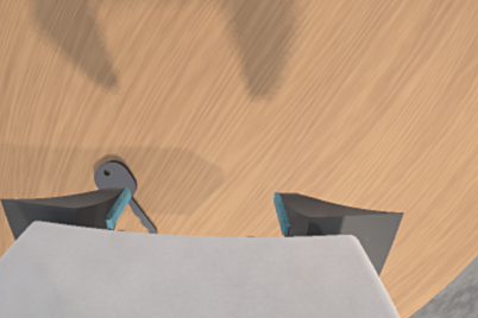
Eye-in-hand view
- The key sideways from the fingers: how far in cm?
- left: 4.7 cm
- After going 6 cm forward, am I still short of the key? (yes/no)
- no
